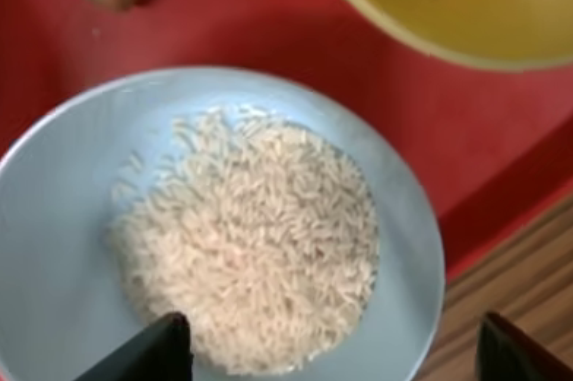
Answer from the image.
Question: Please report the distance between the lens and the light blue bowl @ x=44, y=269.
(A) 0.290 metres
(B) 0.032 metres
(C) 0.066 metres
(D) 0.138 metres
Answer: (D) 0.138 metres

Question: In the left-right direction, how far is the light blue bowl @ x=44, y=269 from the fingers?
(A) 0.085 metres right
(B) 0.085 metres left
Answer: (B) 0.085 metres left

